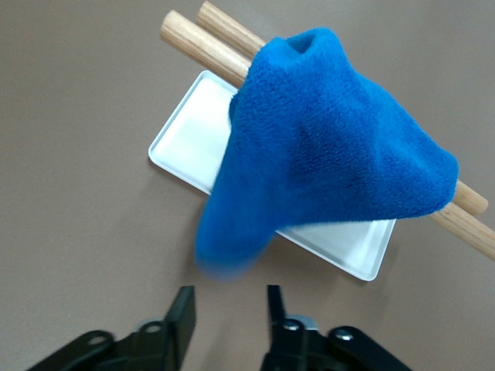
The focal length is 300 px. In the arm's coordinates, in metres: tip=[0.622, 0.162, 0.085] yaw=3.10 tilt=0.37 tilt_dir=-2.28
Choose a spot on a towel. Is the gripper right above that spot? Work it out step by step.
Towel: pixel (323, 150)
Spot straight below the gripper: (212, 284)
Offset right in the picture ≈ 0.041 m
Offset up in the picture ≈ 0.076 m
Picture right, in the arm's axes = (cos(yaw), sin(yaw)) = (cos(3.10), sin(3.10)) = (-0.999, 0.042)
Picture up, in the arm's axes = (-sin(yaw), cos(yaw)) = (-0.042, -0.999)
Move = offset right × picture right + offset up × picture up = 0.041 × (-0.999, 0.042) + 0.076 × (-0.042, -0.999) = (-0.044, -0.074) m
New position = tip + move = (0.622, 0.162) + (-0.044, -0.074) = (0.578, 0.088) m
Distance to move = √((-0.044)² + (-0.074)²) = 0.086 m
Lined up (within 0.02 m)? 0.086 ≥ 0.02, so no
